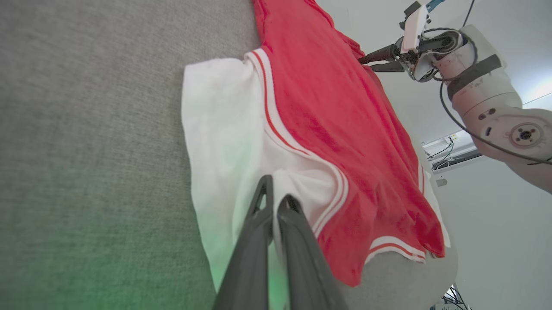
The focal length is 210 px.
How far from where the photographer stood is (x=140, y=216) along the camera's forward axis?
0.295 ft

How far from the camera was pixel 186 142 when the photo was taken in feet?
0.35

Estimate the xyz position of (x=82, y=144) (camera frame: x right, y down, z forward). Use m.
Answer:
(-0.076, -0.001, 0.083)

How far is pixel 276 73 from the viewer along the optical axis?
0.16 metres

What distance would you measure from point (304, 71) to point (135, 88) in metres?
0.14

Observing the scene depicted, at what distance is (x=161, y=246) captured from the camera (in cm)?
9.3

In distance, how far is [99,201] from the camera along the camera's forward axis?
0.08 m

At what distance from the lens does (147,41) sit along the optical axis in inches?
4.42

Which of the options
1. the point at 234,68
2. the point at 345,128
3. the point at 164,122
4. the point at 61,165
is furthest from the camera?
the point at 345,128

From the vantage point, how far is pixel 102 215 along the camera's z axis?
8.2 centimetres

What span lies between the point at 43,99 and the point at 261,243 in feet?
0.32

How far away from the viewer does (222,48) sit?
144 millimetres

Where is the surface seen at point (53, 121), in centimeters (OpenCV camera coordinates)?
(-8.4, -1.0, 7.9)

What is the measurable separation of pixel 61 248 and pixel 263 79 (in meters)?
0.13

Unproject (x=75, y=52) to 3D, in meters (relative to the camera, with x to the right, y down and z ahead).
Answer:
(-0.086, -0.042, 0.090)

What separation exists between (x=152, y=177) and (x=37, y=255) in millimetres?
45

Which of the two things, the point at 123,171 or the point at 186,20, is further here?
the point at 186,20

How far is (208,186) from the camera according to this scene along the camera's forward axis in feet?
0.35

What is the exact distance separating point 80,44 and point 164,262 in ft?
0.34

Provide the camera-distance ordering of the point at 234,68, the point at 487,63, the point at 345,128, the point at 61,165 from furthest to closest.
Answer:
the point at 487,63
the point at 345,128
the point at 234,68
the point at 61,165

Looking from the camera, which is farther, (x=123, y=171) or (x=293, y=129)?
(x=293, y=129)

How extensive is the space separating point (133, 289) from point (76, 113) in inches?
2.95

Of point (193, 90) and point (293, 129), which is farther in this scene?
point (293, 129)
